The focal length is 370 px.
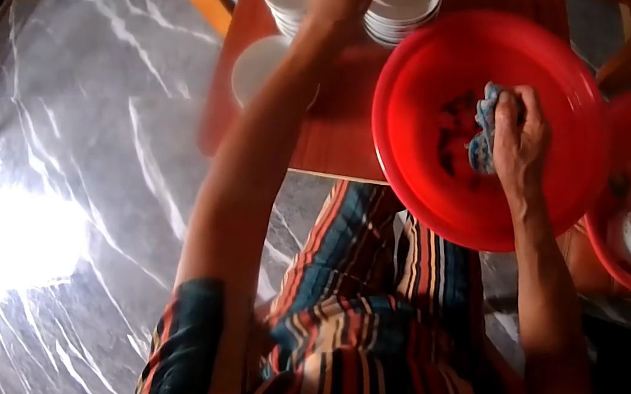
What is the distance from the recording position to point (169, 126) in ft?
3.687

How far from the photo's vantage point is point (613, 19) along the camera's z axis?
79.5 cm

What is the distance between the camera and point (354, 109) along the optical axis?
0.529m

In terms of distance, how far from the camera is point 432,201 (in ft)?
1.272

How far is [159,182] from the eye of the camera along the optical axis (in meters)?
1.112

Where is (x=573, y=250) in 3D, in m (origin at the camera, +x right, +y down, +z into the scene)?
(0.481, 0.109, 0.569)

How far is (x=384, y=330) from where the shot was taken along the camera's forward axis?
0.455 metres

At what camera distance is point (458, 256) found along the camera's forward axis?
51.4 cm

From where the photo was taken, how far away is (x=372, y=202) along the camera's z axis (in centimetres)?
55.5

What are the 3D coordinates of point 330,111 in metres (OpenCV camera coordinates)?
(0.021, -0.124, 0.529)

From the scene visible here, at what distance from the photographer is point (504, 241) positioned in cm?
35.8

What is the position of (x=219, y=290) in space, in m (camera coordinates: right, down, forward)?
(-0.068, 0.066, 0.249)
